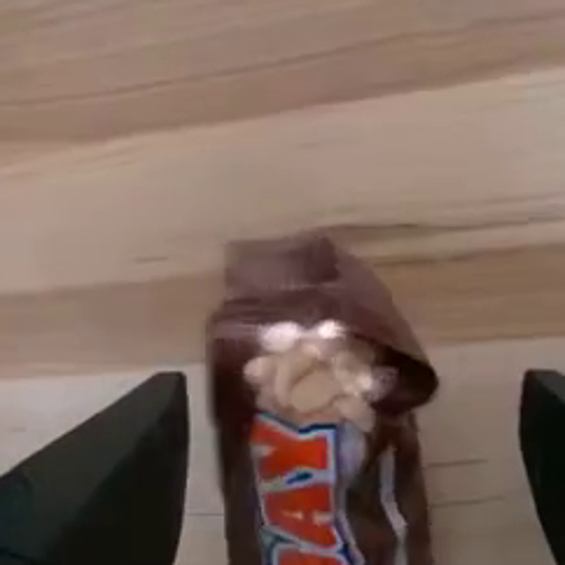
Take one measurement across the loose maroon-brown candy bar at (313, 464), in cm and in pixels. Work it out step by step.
Real size ≈ 2.8 cm
Endpoints: (220, 467), (419, 462)
Apparent size = √((419 - 220)² + (467 - 462)²) = 199 px
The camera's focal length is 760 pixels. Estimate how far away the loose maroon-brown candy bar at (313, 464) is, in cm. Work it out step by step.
Depth = focal length × real size / apparent size = 760 × 2.8 / 199 = 10.7 cm
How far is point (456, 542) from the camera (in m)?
0.130
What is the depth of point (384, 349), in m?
0.103
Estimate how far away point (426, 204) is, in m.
0.131
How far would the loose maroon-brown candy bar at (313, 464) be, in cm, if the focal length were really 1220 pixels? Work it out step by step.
Depth = focal length × real size / apparent size = 1220 × 2.8 / 199 = 17.2 cm
